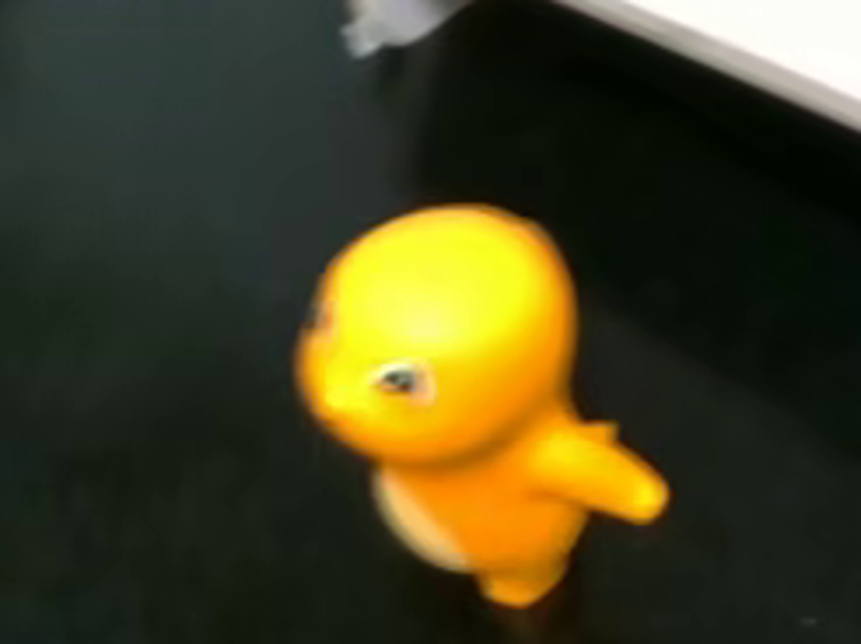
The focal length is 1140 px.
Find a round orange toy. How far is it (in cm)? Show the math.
Position in the image: (442, 330)
Endpoints: (377, 467), (572, 337)
Apparent size = √((572 − 377)² + (467 − 337)²) = 234 px
True size ≈ 5.8 cm
Distance = focal length × true size / apparent size = 1140 × 5.8 / 234 = 28.3 cm
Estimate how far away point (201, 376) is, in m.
0.438
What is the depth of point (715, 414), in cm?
40.0
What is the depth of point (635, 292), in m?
0.439
